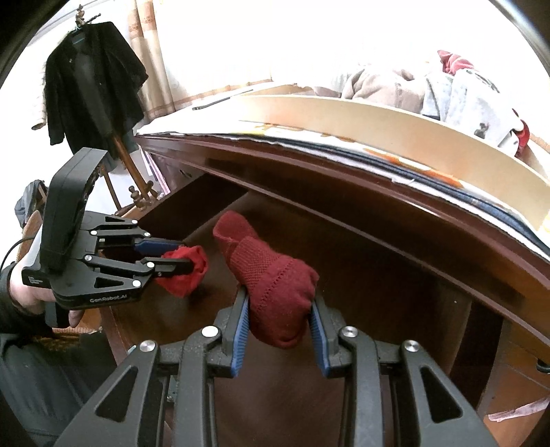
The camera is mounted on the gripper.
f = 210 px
As for the point at x=252, y=412 and the dark red knitted underwear located at x=275, y=285, the farther away is the point at x=252, y=412.
The point at x=197, y=184 and the point at x=325, y=315 differ in depth, and the closer of them is the point at x=325, y=315.
Along the camera's viewing axis, the point at x=148, y=213 is 0.271 metres out.
Depth comparison of the point at x=170, y=102 and the point at x=451, y=316: the farther is the point at x=170, y=102.
The distance from the camera to the point at x=211, y=81 is 0.829 metres.
